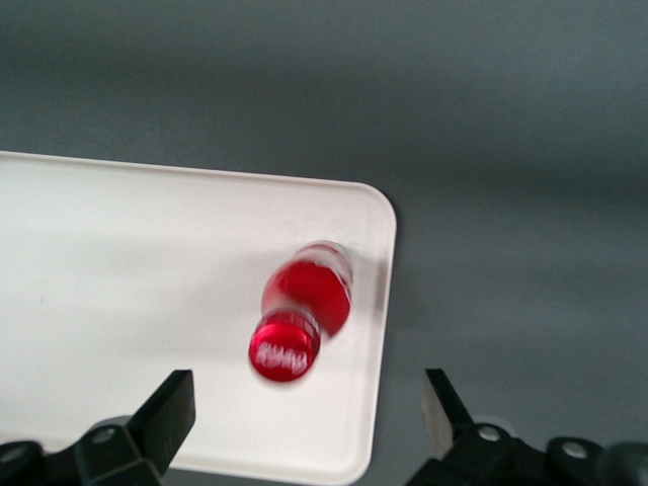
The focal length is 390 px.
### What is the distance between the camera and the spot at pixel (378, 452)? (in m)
0.350 m

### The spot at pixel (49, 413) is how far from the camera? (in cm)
35.8 cm

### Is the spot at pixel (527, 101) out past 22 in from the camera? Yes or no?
No

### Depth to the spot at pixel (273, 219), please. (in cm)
33.3 cm

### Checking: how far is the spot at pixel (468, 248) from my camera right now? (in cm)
33.0 cm

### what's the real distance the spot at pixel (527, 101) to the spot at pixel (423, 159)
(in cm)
9.6 cm

